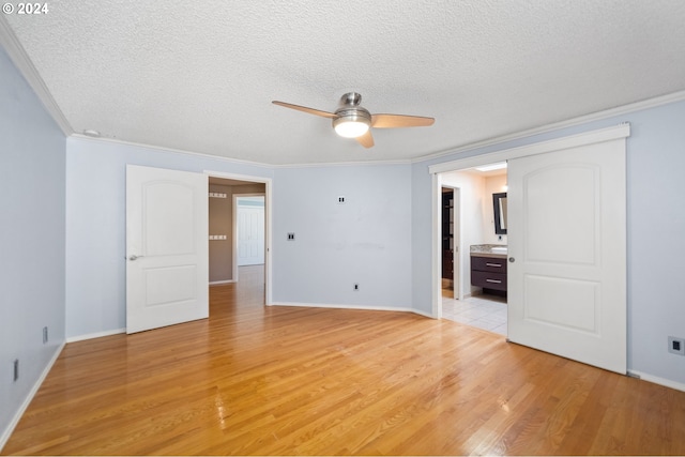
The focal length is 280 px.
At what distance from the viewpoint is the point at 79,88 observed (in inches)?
82.0

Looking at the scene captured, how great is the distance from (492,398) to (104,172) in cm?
447

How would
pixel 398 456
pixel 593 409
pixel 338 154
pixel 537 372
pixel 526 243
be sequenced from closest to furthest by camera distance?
1. pixel 398 456
2. pixel 593 409
3. pixel 537 372
4. pixel 526 243
5. pixel 338 154

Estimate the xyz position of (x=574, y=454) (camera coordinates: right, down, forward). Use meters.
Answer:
(1.28, 1.25, 1.55)

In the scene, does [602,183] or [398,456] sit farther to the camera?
[602,183]

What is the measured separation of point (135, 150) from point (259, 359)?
292 cm

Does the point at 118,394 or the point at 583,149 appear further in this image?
the point at 583,149

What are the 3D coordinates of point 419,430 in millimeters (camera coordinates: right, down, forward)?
(473, 1249, 1734)

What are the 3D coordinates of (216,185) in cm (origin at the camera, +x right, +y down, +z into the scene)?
(-292, -99, 652)

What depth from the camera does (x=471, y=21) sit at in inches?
55.6

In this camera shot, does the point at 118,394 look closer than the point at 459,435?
No

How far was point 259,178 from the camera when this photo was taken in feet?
14.5

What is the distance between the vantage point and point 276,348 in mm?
2930

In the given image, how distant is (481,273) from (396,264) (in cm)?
191

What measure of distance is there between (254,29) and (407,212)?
10.6ft

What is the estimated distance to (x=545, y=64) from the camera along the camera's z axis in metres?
1.78

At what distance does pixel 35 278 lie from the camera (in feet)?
7.13

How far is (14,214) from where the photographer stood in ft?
5.95

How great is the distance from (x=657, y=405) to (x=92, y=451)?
11.9ft

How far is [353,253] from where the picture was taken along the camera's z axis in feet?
14.4

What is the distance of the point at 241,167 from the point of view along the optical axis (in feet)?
14.0

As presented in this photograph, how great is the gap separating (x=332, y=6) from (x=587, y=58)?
160cm

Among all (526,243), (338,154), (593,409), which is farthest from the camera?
(338,154)
